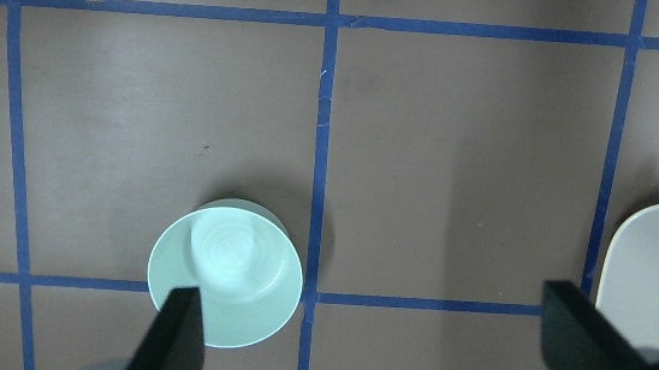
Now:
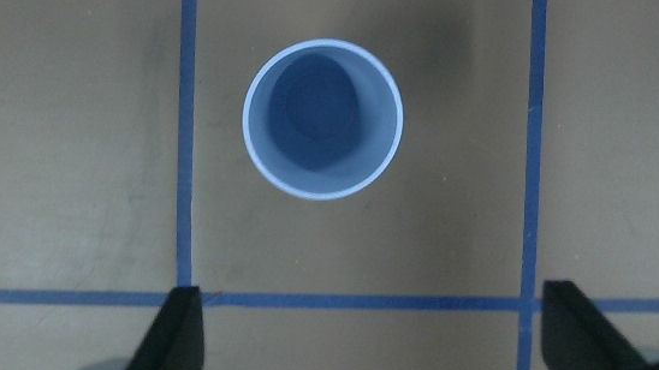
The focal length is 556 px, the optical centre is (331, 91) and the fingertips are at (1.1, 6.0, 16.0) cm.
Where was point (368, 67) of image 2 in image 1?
out of view
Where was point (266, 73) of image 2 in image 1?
out of view
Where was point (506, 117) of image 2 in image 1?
out of view
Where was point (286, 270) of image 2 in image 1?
out of view
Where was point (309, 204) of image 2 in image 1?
out of view
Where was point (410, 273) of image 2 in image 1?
[533, 7]
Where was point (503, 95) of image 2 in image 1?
out of view
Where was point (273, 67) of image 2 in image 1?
out of view
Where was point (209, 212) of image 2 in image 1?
out of view
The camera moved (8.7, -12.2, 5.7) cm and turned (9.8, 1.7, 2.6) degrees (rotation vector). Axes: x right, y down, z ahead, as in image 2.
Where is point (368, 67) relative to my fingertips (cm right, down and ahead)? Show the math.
Same point in image 1: out of view, so can't triangulate
Depth ~ 29.2 cm
Right of the camera = (x - centre x) * depth / focal length = (368 - 331) * 29.2 / 556 = 1.9 cm
Down from the camera = (y - centre y) * depth / focal length = (67 - 91) * 29.2 / 556 = -1.3 cm
Offset = (right, down, depth) - fingertips = (1.9, -1.3, 29.2) - (1.1, 6.0, 16.0) = (0.8, -7.3, 13.2) cm
Between the fingers? no
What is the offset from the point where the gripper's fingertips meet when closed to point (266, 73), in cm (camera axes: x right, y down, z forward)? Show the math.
Same point in image 1: out of view, so can't triangulate
Depth ~ 27.8 cm
Right of the camera = (x - centre x) * depth / focal length = (266 - 331) * 27.8 / 556 = -3.2 cm
Down from the camera = (y - centre y) * depth / focal length = (73 - 91) * 27.8 / 556 = -0.9 cm
Offset = (right, down, depth) - fingertips = (-3.2, -0.9, 27.8) - (1.1, 6.0, 16.0) = (-4.3, -6.9, 11.8) cm
Between the fingers? no
